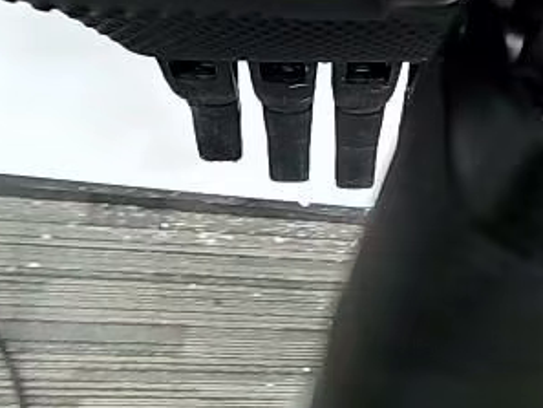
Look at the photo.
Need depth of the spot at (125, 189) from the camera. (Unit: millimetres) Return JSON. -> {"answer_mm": 605}
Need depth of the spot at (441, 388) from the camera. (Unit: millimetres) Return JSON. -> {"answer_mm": 72}
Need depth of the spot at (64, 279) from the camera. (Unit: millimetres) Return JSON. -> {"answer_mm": 582}
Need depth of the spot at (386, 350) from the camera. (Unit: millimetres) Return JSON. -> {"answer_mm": 77}
